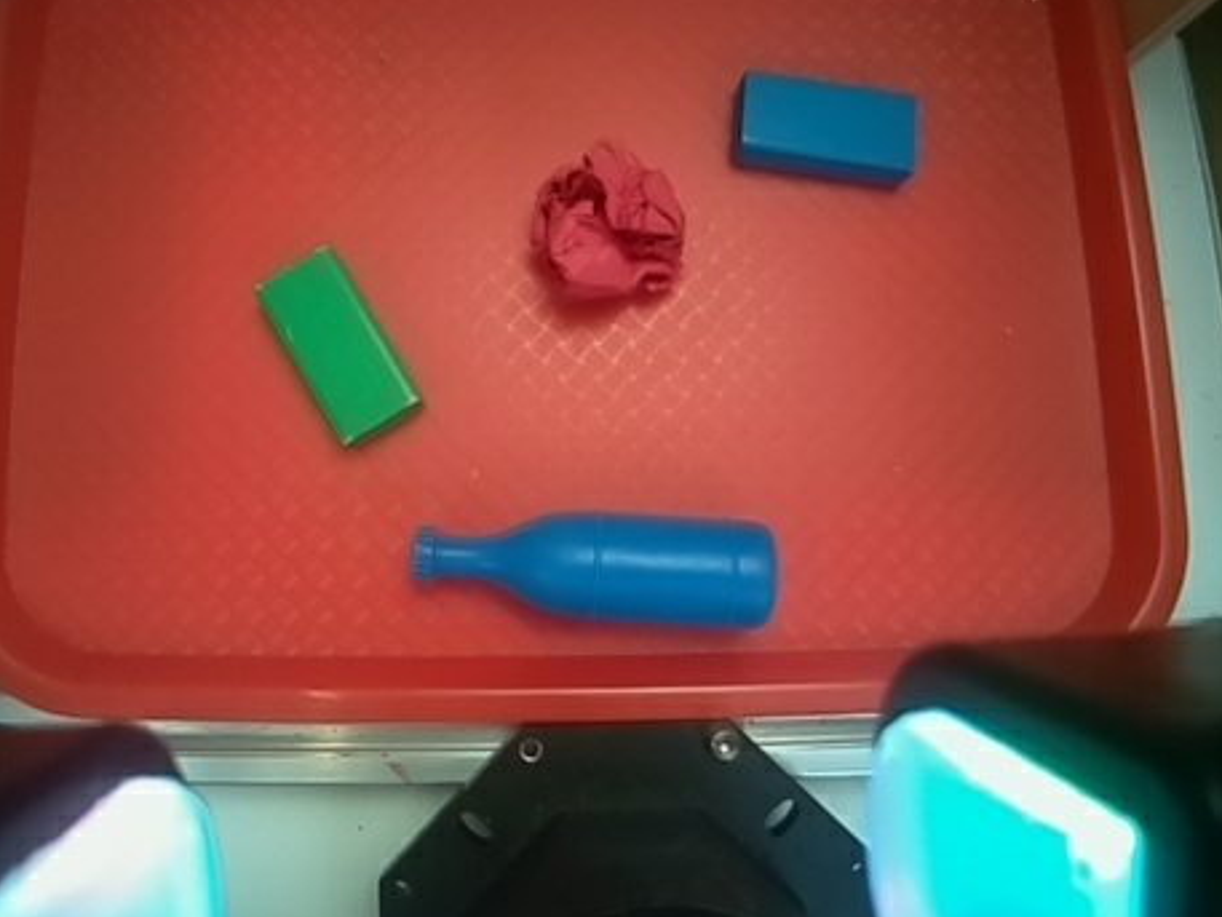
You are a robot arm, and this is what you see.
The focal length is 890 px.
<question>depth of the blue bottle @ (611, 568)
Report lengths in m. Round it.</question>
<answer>0.26</answer>
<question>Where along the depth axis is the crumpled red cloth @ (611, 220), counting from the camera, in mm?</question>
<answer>261</answer>
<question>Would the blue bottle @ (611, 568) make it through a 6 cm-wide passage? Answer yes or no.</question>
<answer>Yes</answer>
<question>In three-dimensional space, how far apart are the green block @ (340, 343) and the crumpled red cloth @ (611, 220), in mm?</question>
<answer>93</answer>
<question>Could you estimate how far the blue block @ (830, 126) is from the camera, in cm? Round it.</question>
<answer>29</answer>
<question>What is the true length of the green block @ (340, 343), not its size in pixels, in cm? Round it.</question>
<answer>6</answer>
